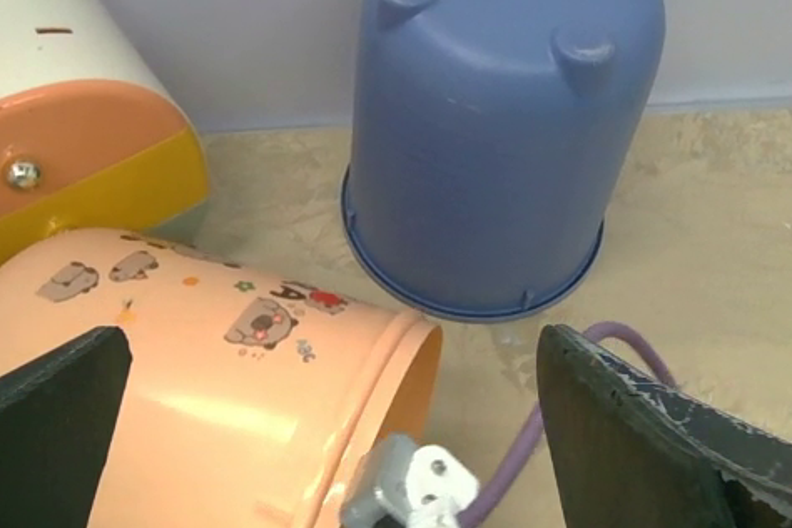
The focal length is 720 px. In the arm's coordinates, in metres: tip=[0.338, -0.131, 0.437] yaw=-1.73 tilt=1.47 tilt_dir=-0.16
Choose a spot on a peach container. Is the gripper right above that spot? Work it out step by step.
Peach container: pixel (201, 488)
Going straight down, the gripper lands: below the picture
Offset right in the picture ≈ -0.065 m
Offset up in the picture ≈ 0.024 m
Picture right, in the arm's axes = (cos(yaw), sin(yaw)) = (cos(-1.73), sin(-1.73)) = (-0.159, -0.987)
Picture up, in the arm's axes = (-sin(yaw), cos(yaw)) = (0.987, -0.159)
Move = offset right × picture right + offset up × picture up = -0.065 × (-0.159, -0.987) + 0.024 × (0.987, -0.159) = (0.034, 0.060) m
New position = tip + move = (0.338, -0.131) + (0.034, 0.060) = (0.372, -0.071) m
Length of the move = √(0.034² + 0.060²) = 0.069 m
Lined up (within 0.02 m)? 0.069 ≥ 0.02, so no
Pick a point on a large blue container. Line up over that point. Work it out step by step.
Large blue container: pixel (515, 12)
Going straight down, the gripper lands: below the picture
Offset right in the picture ≈ 0.097 m
Offset up in the picture ≈ 0.286 m
Picture right, in the arm's axes = (cos(yaw), sin(yaw)) = (cos(-1.73), sin(-1.73)) = (-0.159, -0.987)
Picture up, in the arm's axes = (-sin(yaw), cos(yaw)) = (0.987, -0.159)
Move = offset right × picture right + offset up × picture up = 0.097 × (-0.159, -0.987) + 0.286 × (0.987, -0.159) = (0.267, -0.141) m
New position = tip + move = (0.338, -0.131) + (0.267, -0.141) = (0.605, -0.272) m
Length of the move = √(0.267² + (-0.141)²) = 0.302 m
Lined up to begin with (within 0.02 m)? 0.302 ≥ 0.02, so no
